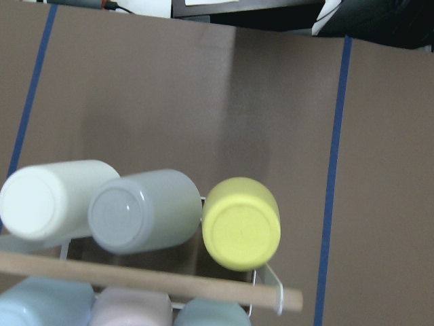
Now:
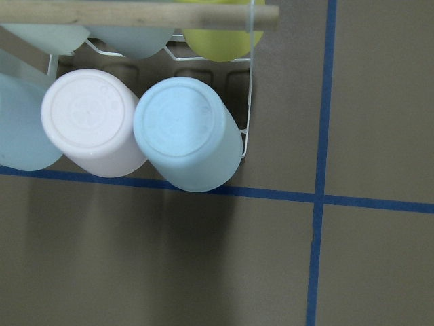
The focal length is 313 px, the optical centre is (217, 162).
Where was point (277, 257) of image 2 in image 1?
out of view
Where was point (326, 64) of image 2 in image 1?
[322, 230]
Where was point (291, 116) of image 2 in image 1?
[290, 278]
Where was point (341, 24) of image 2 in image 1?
[337, 194]
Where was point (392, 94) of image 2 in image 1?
[380, 262]
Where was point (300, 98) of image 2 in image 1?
[298, 261]
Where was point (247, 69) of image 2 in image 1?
hidden
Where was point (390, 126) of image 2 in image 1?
[377, 293]
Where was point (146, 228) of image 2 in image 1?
out of view
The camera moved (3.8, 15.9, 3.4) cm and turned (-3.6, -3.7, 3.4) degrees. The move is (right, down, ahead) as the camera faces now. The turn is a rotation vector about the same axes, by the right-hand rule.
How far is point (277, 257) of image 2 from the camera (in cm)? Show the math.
Same point in image 1: out of view, so can't triangulate
Estimated depth ≈ 33.0 cm
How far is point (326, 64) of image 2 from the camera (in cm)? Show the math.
Same point in image 1: (322, 230)
Lens distortion: small
Without the rotation = (322, 230) rotated by (3.6, 3.7, -3.4) degrees = (347, 204)
Parallax in y = 204 − 64 = 140 px
Pixels from centre = 204 − 162 = 42 px
Depth = (focal length × move down − pixels from centre × move ahead) / parallax = (313 × 15.9 − 42 × 3.4) / 140 = (4976.7 − 142.8) / 140 = 4833.9 / 140 = 34.5 cm
